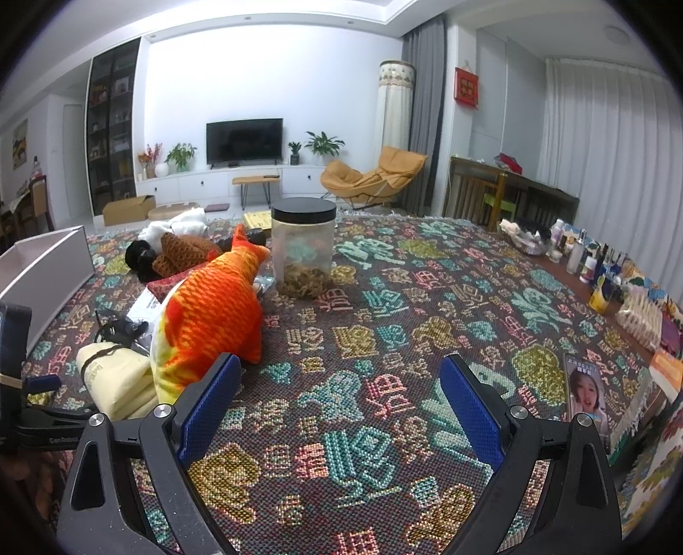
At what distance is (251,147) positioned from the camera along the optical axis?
2.552 m

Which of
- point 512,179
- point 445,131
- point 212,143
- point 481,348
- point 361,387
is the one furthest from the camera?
point 212,143

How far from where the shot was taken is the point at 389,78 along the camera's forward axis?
2186 millimetres

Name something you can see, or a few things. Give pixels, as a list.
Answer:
- phone (585, 393)

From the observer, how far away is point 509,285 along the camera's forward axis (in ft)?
1.399

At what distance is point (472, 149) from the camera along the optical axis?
2219 mm

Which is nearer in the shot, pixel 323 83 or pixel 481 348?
pixel 481 348

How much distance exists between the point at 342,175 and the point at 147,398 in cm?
235.7

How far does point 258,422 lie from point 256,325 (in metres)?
0.094

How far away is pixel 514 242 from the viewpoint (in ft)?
2.734

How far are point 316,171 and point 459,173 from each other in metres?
1.528

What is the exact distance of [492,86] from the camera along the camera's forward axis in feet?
6.100

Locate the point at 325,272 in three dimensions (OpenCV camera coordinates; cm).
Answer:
(-1.7, -1.5, 35.9)

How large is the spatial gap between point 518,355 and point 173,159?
3350mm

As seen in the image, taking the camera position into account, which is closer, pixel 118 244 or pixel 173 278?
pixel 173 278

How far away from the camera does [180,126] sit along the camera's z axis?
2238 millimetres

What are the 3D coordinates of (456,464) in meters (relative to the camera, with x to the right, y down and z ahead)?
(0.096, 0.147, 0.161)

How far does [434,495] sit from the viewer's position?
0.457 ft
